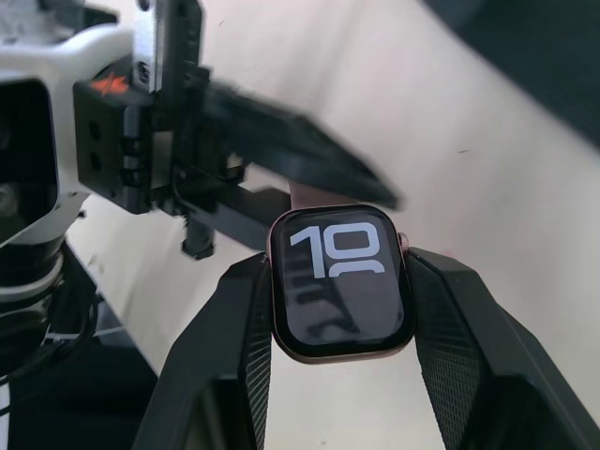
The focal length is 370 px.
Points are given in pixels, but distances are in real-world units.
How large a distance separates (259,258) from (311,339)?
2.5 centimetres

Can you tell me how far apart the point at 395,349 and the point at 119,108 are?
0.100 metres

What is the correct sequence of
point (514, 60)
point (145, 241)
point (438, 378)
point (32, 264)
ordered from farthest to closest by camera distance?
point (145, 241), point (32, 264), point (514, 60), point (438, 378)

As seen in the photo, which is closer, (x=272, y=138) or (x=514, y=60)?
(x=272, y=138)

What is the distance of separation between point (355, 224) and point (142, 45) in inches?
3.28

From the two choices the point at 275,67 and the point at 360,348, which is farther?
the point at 275,67

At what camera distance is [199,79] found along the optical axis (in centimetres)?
12.5

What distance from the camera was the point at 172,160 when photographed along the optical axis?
0.426ft

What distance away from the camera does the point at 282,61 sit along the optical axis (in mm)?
243

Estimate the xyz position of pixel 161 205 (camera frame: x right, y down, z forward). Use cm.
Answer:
(-5.1, -0.8, 13.4)

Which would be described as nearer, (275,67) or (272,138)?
(272,138)

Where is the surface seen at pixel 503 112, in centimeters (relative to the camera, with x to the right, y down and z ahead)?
(8.5, -4.9, 15.5)

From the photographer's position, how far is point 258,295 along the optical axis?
0.255 ft

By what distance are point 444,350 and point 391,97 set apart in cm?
14.7

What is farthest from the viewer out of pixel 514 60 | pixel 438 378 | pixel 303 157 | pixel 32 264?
pixel 32 264

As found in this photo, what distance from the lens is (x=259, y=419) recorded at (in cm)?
6.9

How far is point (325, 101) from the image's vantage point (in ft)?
0.704

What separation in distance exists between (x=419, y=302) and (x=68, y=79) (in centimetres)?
12.0

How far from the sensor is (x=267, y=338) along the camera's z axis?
84 mm

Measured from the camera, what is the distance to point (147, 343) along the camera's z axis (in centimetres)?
29.4

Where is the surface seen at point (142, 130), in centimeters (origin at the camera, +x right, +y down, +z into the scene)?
(-4.9, -3.0, 11.3)

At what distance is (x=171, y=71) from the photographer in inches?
4.46

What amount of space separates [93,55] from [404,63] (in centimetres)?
14.1
